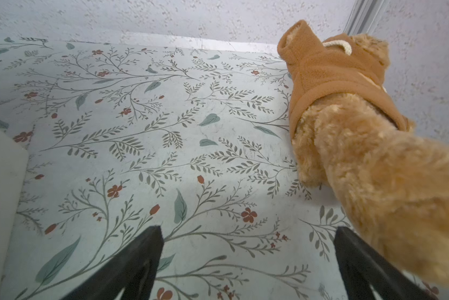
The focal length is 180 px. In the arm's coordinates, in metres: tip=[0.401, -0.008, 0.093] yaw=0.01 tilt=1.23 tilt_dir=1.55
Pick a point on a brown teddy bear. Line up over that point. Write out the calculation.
Brown teddy bear: pixel (421, 194)
Going straight down, the gripper lands at: (241, 269)
Offset right in the picture ≈ 0.072 m
Offset up in the picture ≈ 0.008 m
Picture right, in the arm's axes = (cos(yaw), sin(yaw)) = (cos(0.01), sin(0.01)) = (1.000, 0.010)
Picture up, in the arm's axes = (-sin(yaw), cos(yaw)) = (-0.010, 1.000)
Move = offset right * picture right + offset up * picture up = 0.072 * (1.000, 0.010) + 0.008 * (-0.010, 1.000) = (0.072, 0.009) m
New position = tip + move = (0.401, -0.008) + (0.072, 0.009) = (0.473, 0.001) m
Length of the move = sqrt(0.072^2 + 0.009^2) = 0.073 m
Lined up to begin with (within 0.02 m)? 0.073 >= 0.02, so no
